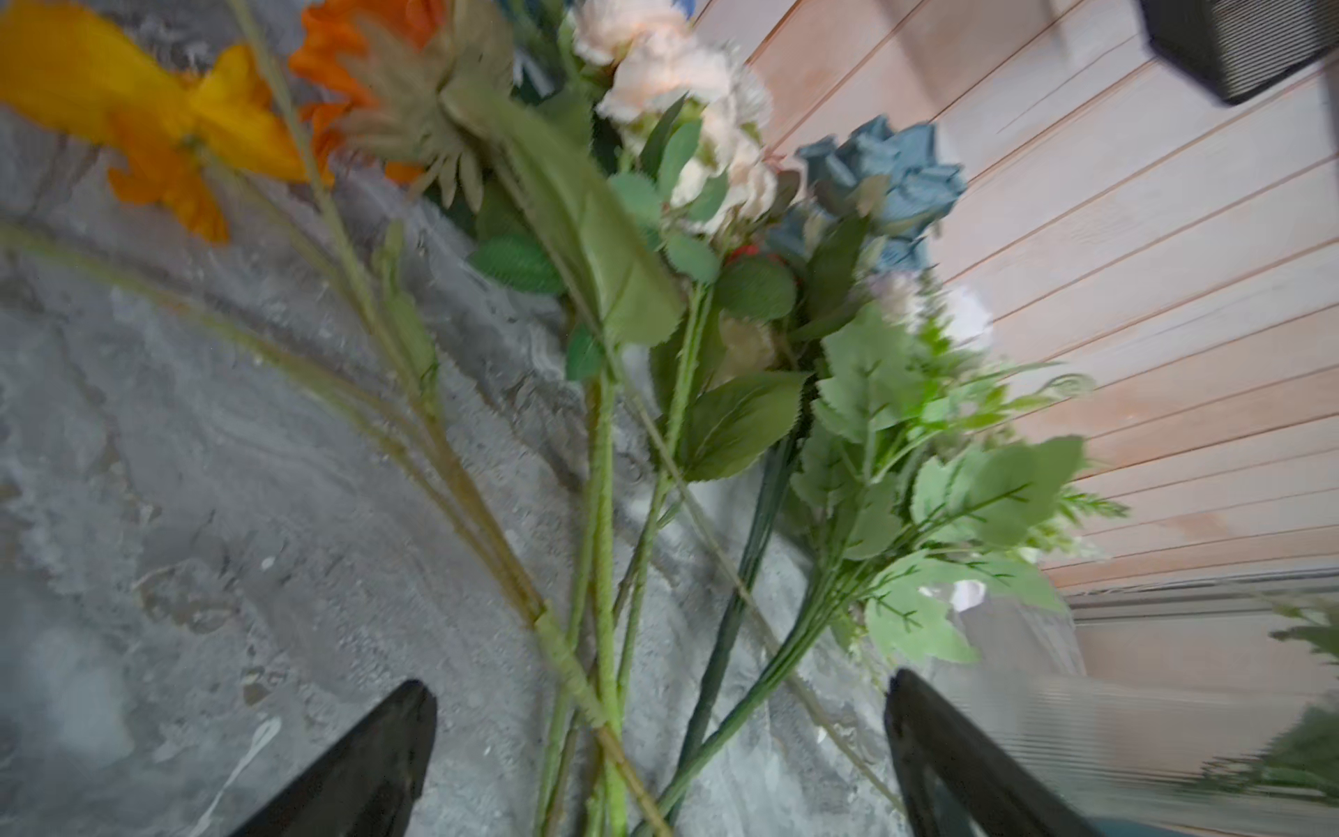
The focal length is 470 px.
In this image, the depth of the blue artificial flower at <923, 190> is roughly 26.4 cm.
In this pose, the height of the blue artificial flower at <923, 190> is 14.8 cm.
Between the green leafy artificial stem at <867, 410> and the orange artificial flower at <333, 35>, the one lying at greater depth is the green leafy artificial stem.
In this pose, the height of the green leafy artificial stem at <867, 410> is 14.6 cm.
